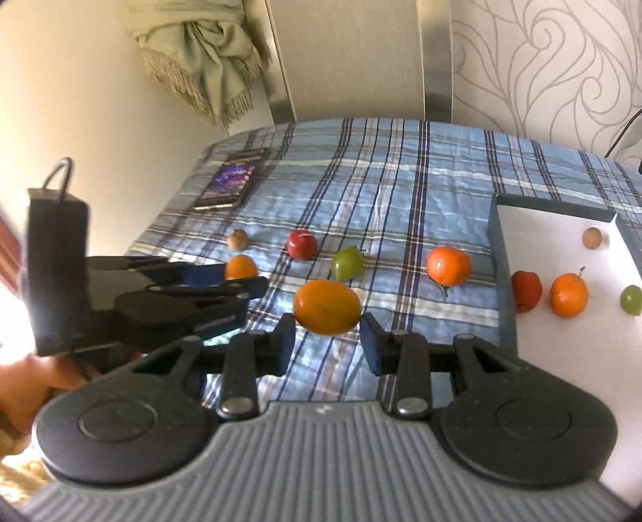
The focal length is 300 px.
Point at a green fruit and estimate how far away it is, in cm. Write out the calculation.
Location: (348, 259)
Edge pixels: (331, 269), (363, 258)
Size in pixels = √((363 - 331)² + (269 - 258)²) = 34 px
True size ≈ 3.0 cm
Depth = focal length × true size / size in pixels = 300 × 3.0 / 34 = 26.5 cm
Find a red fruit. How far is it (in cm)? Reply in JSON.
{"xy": [527, 285], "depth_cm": 19.4}
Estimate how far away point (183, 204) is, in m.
0.429
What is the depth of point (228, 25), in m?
0.426
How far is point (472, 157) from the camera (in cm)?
39.0
